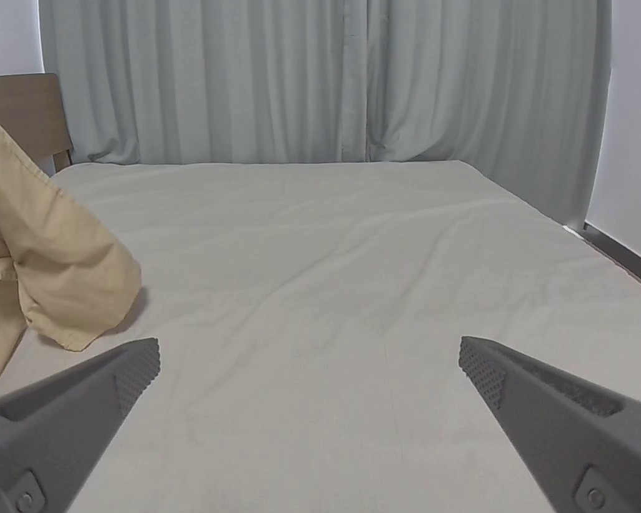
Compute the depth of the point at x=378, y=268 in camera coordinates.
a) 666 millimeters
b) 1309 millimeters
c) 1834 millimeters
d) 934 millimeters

a)

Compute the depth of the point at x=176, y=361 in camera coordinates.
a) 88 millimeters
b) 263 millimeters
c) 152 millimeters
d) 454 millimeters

d)

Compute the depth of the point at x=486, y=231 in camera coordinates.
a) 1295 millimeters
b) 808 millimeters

b)

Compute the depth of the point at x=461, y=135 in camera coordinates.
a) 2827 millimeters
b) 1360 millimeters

b)

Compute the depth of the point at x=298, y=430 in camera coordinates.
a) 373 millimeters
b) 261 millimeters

a)

